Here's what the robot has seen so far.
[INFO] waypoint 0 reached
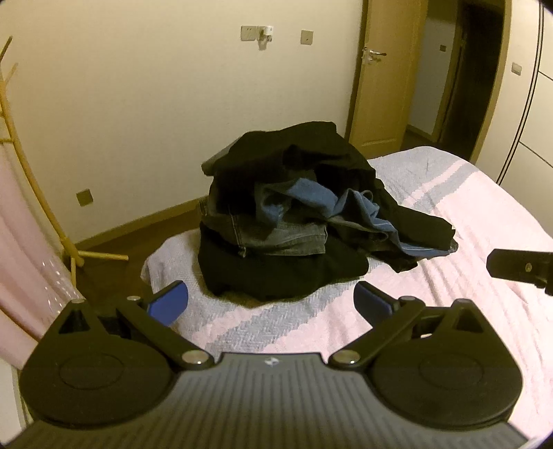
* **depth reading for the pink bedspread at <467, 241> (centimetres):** 67.2
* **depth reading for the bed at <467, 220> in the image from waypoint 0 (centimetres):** 73.5
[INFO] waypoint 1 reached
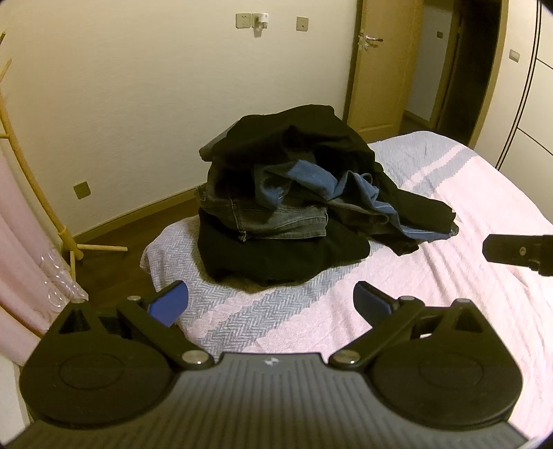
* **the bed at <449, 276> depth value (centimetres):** 54.3
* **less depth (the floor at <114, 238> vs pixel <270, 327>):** pixel <270, 327>
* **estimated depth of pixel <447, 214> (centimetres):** 65.7
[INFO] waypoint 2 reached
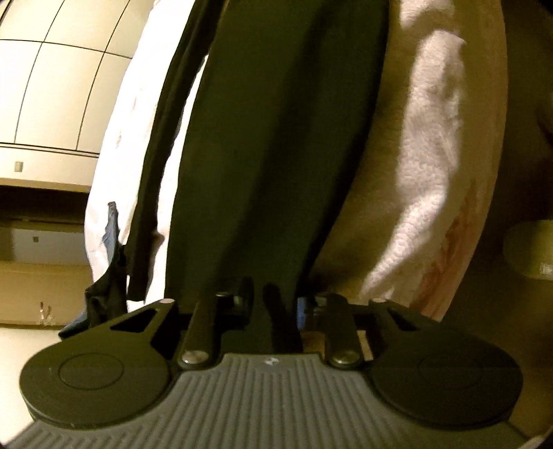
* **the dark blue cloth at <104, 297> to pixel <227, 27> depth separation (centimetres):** 25.8
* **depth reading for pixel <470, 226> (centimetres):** 13.8
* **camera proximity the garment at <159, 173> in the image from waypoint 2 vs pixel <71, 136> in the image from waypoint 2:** garment at <159, 173> in the image from waypoint 2
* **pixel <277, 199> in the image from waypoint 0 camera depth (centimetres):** 44.6
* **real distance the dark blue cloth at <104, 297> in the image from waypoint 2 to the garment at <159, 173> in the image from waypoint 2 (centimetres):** 35.5
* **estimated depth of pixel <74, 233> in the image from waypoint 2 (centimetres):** 201.4
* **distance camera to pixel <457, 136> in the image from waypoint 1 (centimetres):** 205.4
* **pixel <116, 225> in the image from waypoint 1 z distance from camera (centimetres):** 135.1
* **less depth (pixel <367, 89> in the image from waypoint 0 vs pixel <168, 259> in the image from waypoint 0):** pixel <168, 259> in the image from waypoint 0
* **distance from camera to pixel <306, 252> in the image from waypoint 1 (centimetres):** 50.3
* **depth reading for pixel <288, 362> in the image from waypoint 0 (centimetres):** 6.7
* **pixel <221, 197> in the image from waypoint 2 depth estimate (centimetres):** 21.0
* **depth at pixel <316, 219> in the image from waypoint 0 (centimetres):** 52.0
